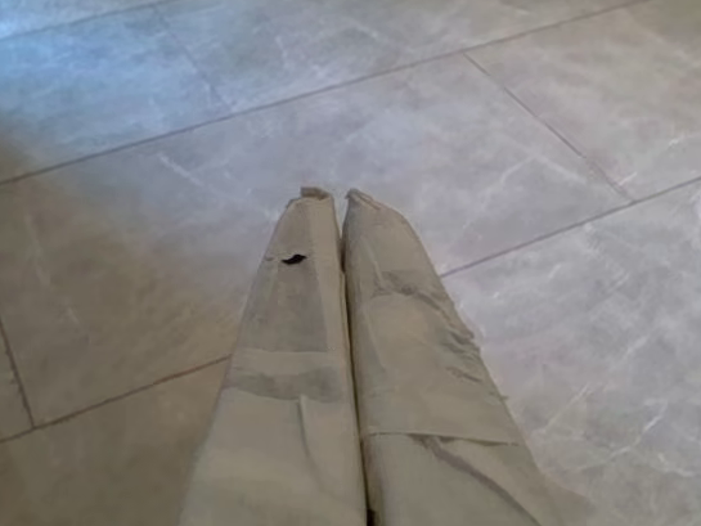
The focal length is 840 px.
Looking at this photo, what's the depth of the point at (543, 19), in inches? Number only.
60.3

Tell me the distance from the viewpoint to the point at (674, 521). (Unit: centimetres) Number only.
86.1

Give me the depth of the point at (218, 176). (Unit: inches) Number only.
46.0

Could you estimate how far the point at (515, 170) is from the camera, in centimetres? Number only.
122.6

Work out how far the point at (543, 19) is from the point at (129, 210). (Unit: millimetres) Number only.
846

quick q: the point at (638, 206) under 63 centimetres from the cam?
no

